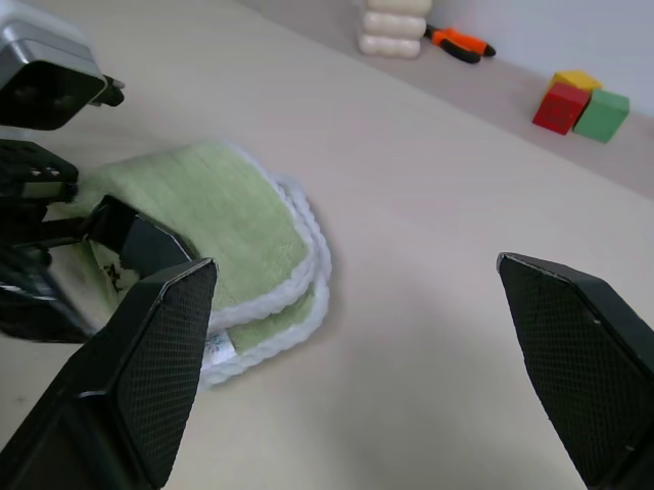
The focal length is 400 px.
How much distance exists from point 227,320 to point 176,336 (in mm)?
138

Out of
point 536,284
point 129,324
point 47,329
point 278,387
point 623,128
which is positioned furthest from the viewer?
point 623,128

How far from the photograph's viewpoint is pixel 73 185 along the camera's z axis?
0.190 m

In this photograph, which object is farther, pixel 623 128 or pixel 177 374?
pixel 623 128

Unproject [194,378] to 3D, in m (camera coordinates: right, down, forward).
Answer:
(-0.027, 0.028, 0.084)

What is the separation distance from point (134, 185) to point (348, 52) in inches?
16.51

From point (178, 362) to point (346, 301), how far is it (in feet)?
0.564

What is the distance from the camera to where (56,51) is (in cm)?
16.0

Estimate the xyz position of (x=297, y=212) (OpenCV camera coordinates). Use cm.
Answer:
(-1.6, -2.1, 27.1)

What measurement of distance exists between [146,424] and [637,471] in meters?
0.078

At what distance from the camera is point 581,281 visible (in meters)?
0.075

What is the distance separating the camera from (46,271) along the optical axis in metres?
0.142

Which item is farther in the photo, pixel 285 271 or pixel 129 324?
pixel 285 271

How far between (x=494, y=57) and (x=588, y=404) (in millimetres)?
626

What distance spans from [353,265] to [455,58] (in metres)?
0.446

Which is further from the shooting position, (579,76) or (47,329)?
(579,76)

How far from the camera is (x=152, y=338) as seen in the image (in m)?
0.067

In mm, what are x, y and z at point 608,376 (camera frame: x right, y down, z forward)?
(46, 21, 64)

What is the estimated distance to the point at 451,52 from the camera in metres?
0.576

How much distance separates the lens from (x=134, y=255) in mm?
204

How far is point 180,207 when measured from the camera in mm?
236

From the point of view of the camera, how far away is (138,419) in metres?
0.062

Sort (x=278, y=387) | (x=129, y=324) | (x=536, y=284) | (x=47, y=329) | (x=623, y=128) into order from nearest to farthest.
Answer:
(x=129, y=324) < (x=536, y=284) < (x=47, y=329) < (x=278, y=387) < (x=623, y=128)
